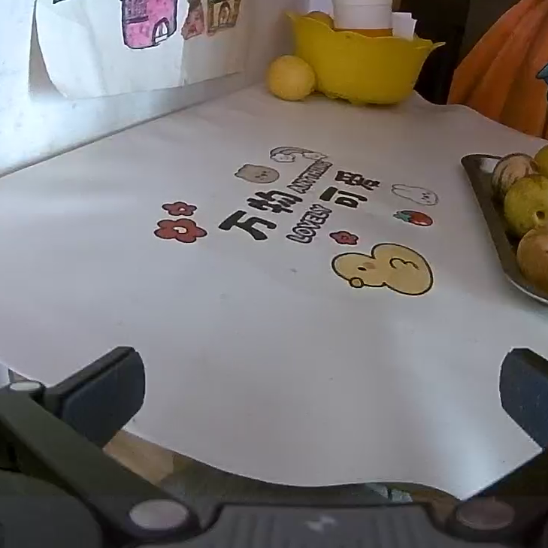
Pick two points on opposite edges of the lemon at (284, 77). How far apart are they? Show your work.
Physical size: about 6.1 cm
Opposite edges: (266, 77), (316, 77)
Size in pixels = 316 - 266 = 50 px
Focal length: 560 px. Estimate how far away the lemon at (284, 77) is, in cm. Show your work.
Distance from the camera = focal length * physical size / size in pixels = 560 * 6.1 / 50 = 68.3 cm
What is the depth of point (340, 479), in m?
0.184
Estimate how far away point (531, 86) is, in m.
1.001
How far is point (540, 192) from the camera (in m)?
0.390
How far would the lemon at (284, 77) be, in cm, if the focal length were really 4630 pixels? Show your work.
Distance from the camera = focal length * physical size / size in pixels = 4630 * 6.1 / 50 = 564.9 cm
